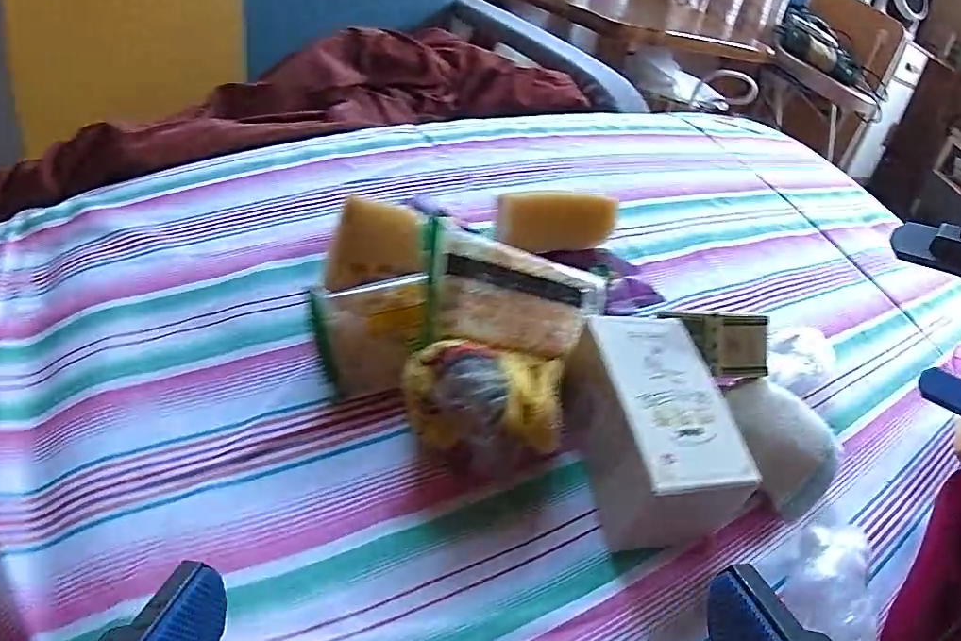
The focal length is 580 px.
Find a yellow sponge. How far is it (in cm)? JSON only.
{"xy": [539, 222], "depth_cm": 31.9}
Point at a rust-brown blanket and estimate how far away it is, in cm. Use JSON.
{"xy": [361, 77], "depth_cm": 55.3}
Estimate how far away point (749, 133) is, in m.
0.620
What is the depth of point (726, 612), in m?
0.097
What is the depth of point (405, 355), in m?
0.270
